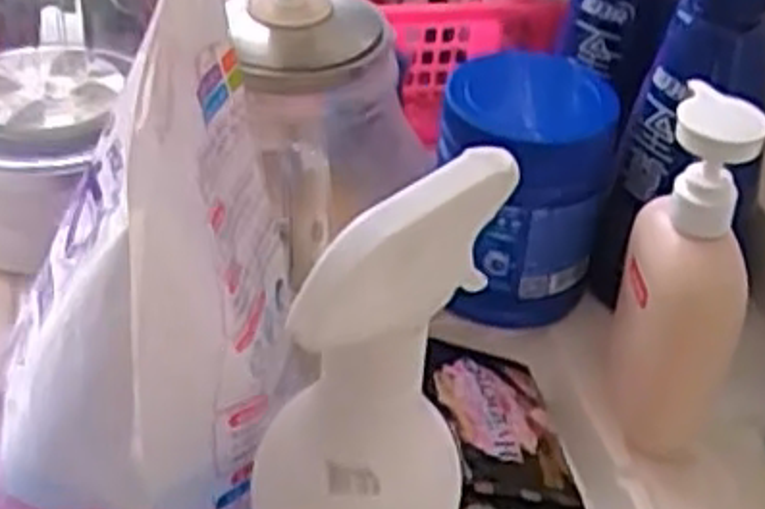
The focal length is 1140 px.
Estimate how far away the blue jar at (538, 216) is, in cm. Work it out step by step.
Opposite edges: (537, 52), (509, 329)
Actual span ~ 14.7 cm
Span in the image = sqrt((537 - 509)**2 + (329 - 52)**2) = 278 px
Distance = focal length * actual span / span in the image = 1140 * 14.7 / 278 = 60.3 cm
